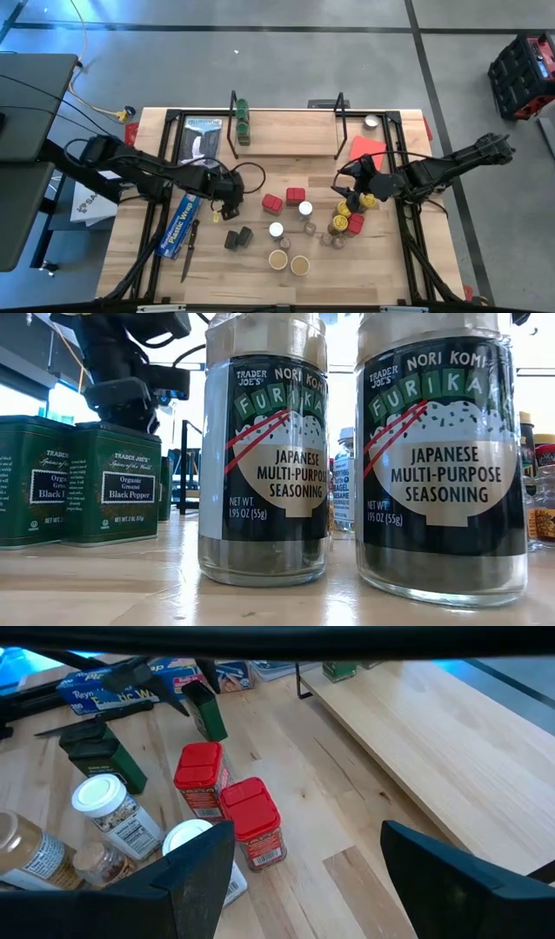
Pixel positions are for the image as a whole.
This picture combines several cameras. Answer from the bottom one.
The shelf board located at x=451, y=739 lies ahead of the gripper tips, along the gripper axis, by 25.2 centimetres.
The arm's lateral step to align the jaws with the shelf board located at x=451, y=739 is 19.9 centimetres right.
